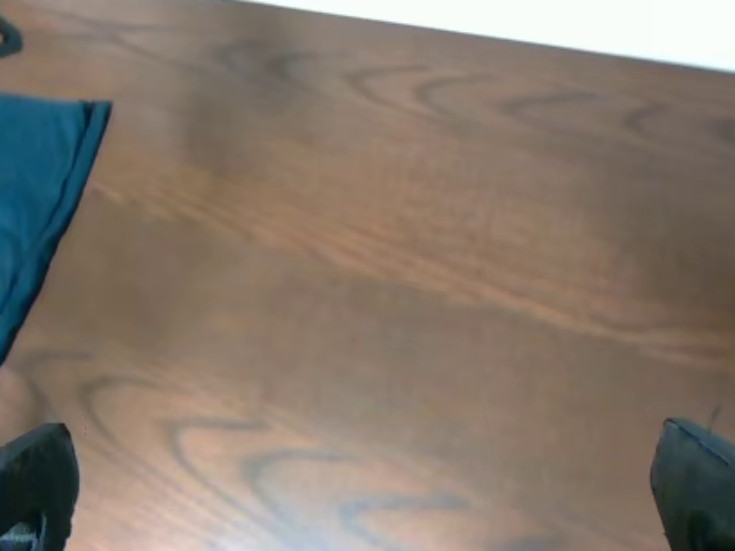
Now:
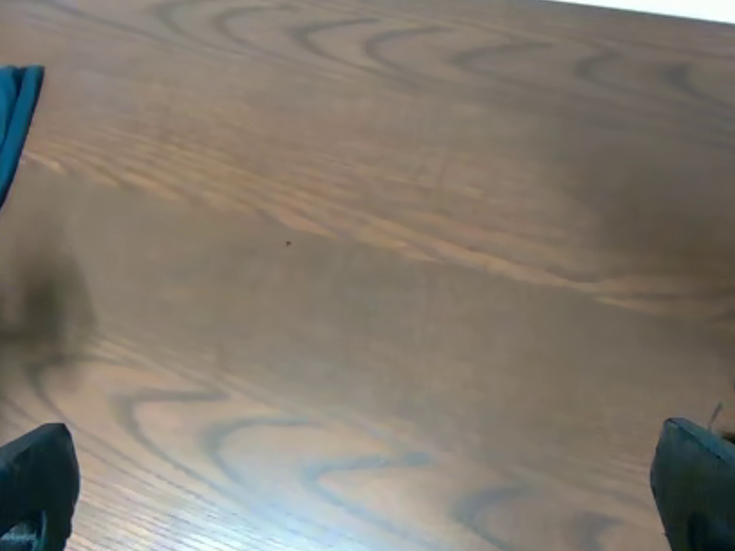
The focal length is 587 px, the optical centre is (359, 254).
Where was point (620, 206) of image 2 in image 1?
[667, 258]
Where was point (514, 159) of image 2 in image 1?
[560, 207]
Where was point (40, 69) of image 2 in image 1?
[108, 104]
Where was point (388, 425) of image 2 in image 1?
[426, 467]
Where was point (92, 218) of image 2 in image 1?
[149, 247]
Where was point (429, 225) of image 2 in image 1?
[474, 269]
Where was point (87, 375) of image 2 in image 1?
[136, 398]
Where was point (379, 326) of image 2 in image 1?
[421, 367]
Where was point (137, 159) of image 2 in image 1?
[194, 192]
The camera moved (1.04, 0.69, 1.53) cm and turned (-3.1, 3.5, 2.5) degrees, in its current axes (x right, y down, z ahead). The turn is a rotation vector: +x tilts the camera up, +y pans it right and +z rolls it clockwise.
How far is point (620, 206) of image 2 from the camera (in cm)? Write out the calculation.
In image 1: (667, 258)
Lens distortion: small
Without the rotation = (667, 258) rotated by (3.1, -3.5, -2.5) degrees = (622, 214)
Shift in y = 214 - 206 = 8 px, too small to triangulate
Depth by eye ≈ 57.3 cm
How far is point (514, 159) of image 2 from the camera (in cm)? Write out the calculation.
In image 1: (560, 207)
Lens distortion: small
Without the rotation = (560, 207) rotated by (3.1, -3.5, -2.5) degrees = (519, 168)
Shift in y = 168 - 159 = 9 px, too small to triangulate
Depth by eye ≈ 60.8 cm
